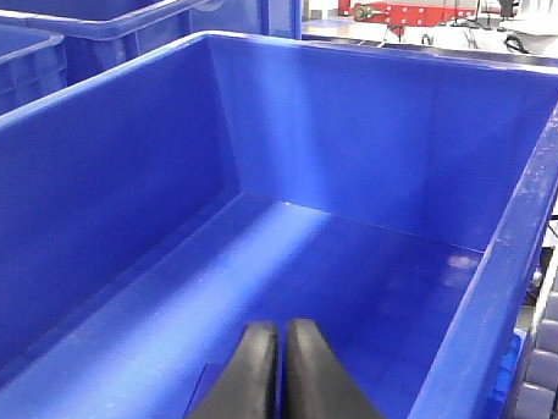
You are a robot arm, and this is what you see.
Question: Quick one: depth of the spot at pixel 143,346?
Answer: about 449mm

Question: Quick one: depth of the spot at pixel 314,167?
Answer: about 579mm

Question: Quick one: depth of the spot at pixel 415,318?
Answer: about 461mm

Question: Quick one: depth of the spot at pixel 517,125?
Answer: about 463mm

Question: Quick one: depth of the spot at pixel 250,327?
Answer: about 117mm

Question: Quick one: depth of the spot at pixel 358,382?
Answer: about 410mm

